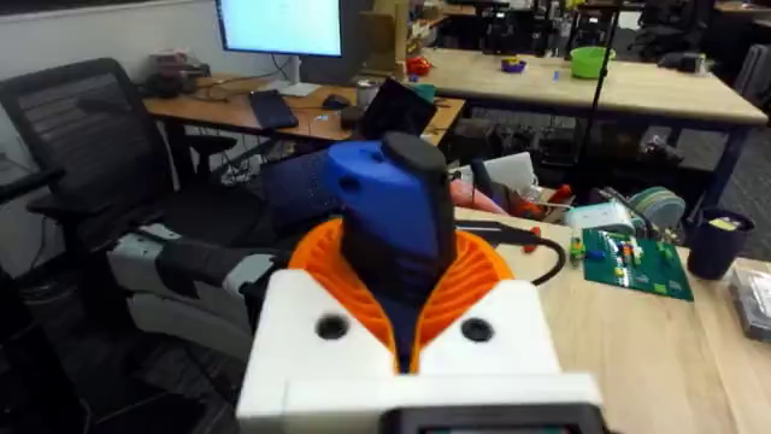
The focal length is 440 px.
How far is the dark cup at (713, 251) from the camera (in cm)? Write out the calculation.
Physical span ≈ 11.9 cm
Edge pixels: (704, 277), (730, 211)
Span in the image = sqrt((730 - 704)^2 + (277 - 211)^2) = 71 px
Distance from the camera = focal length * physical span / span in the image = 440 * 11.9 / 71 = 73.7 cm
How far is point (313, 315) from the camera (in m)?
0.14
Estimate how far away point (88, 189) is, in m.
1.63
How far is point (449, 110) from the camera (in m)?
1.83
